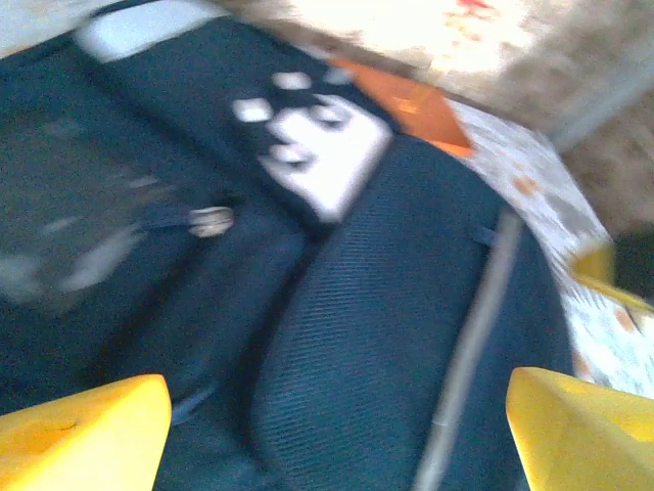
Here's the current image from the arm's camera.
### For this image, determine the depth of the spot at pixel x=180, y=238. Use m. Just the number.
0.193

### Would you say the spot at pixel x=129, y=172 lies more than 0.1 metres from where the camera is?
yes

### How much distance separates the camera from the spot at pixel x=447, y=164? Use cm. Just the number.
29.2

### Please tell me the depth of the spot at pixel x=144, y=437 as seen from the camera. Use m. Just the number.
0.084

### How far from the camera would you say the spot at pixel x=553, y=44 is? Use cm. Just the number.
64.8

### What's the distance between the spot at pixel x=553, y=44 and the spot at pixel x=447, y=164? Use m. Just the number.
0.529

